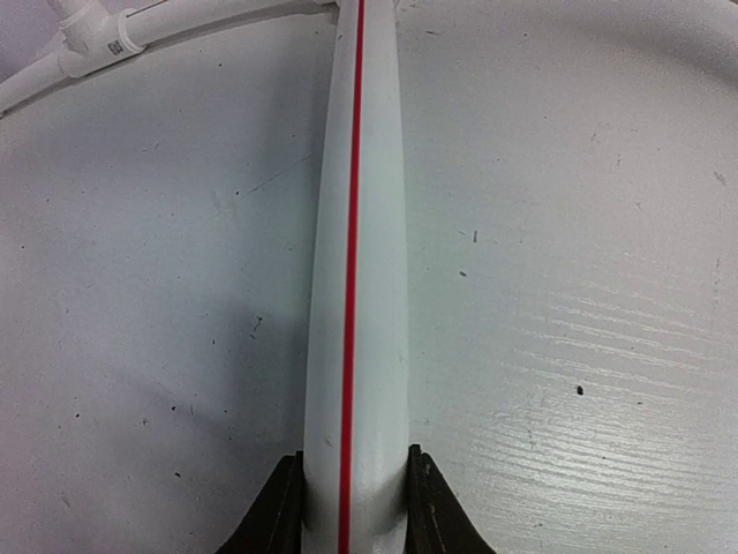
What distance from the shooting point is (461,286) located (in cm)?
11.4

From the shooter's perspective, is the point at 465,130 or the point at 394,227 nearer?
the point at 394,227

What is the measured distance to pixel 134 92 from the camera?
19.3 centimetres

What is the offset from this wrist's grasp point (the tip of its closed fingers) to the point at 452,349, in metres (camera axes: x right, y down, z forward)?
(0.026, -0.029, 0.013)

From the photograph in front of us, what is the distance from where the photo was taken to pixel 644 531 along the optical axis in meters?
0.074

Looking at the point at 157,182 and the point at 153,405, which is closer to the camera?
the point at 153,405

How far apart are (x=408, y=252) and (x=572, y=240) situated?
54mm

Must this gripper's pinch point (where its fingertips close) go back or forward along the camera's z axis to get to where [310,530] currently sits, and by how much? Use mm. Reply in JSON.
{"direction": "back", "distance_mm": 17}

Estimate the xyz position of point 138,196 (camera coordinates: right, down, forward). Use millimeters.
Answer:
(-98, -32, 154)

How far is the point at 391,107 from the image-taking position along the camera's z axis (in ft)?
0.418

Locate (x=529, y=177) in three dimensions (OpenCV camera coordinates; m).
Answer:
(0.059, -0.032, 0.125)

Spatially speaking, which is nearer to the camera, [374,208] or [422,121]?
[374,208]

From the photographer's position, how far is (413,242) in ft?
0.401

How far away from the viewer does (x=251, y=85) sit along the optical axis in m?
0.170

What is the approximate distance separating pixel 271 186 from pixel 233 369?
67mm

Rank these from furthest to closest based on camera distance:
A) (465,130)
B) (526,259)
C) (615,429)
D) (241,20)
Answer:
(241,20) > (465,130) > (526,259) > (615,429)

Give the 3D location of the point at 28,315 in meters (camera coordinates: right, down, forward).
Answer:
(-0.158, 0.022, 0.141)

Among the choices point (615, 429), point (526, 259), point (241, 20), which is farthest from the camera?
point (241, 20)

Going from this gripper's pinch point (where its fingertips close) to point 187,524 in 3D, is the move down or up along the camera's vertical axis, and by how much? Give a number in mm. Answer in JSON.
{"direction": "down", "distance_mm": 28}

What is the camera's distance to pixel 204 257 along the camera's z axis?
0.438 ft

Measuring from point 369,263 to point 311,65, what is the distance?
0.390 feet

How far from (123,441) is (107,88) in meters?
0.220

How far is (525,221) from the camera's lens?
11.8cm

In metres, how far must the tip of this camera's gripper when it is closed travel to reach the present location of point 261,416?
0.034

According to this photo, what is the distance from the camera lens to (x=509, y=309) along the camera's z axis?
0.355 ft

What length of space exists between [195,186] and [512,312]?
127 mm

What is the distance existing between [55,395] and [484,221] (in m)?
0.177
